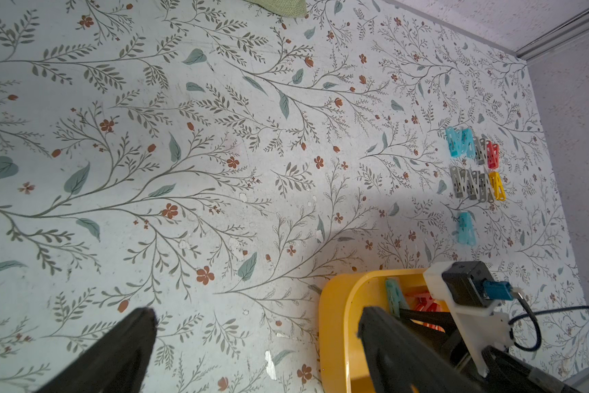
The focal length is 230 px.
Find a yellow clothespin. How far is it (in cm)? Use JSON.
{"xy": [495, 179], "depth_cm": 49.4}
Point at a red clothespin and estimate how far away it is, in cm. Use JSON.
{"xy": [493, 147], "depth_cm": 52.5}
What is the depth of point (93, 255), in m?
0.23
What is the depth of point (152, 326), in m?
0.09
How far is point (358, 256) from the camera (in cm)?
33.9
